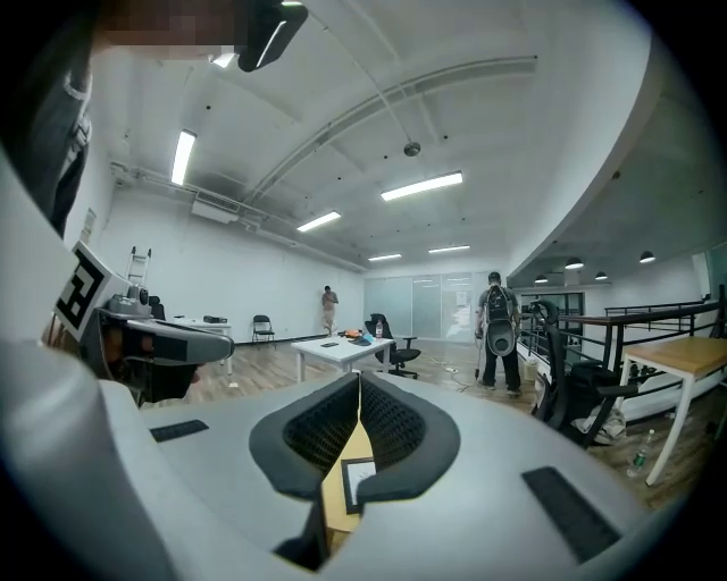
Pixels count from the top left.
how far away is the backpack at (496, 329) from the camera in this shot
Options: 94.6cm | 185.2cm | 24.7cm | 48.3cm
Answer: 185.2cm
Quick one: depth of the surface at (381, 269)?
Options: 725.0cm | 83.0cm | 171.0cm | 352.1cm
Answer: 725.0cm
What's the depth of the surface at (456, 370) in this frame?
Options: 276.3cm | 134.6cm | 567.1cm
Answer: 276.3cm
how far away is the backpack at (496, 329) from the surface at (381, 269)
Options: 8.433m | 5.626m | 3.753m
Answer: 5.626m
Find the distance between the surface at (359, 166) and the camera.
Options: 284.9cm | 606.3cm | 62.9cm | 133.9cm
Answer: 284.9cm
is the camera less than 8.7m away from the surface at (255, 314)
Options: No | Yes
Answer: Yes
